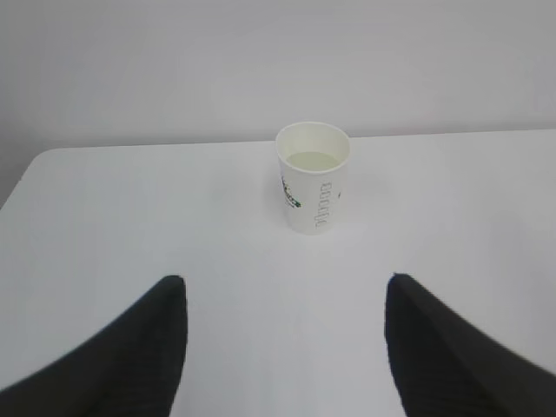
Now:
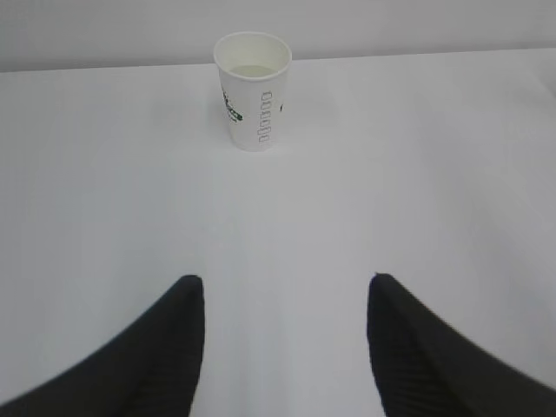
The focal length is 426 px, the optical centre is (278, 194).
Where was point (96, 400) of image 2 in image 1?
on the gripper
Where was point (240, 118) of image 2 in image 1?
[298, 205]
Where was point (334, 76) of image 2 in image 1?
[394, 156]
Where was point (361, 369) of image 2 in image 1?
out of view
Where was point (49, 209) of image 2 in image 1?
[111, 290]
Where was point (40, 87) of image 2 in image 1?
[112, 162]
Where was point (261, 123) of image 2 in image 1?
[319, 210]
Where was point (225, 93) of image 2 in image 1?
[284, 181]
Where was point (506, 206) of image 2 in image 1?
out of view
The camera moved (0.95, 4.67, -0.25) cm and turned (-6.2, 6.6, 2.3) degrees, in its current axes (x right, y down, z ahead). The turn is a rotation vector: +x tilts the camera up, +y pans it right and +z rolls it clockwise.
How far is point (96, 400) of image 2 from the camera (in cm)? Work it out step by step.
Match in image 1: it moves with the camera, so can't triangulate
Depth ≈ 6.9 cm
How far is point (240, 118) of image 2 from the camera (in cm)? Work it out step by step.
Match in image 1: (298, 205)
Lens distortion: small
Without the rotation = (298, 205) rotated by (6.2, -6.6, -2.3) degrees = (248, 159)
Parallax in y = 159 - 118 = 41 px
Pixels from centre = 159 - 194 = -35 px
Depth = (focal length × move down - pixels from centre × move ahead) / parallax = (426 × 4.67 - (-35) × (-0.25)) / 41 = (1989.42 - 8.75) / 41 = 1980.67 / 41 = 48.3 cm
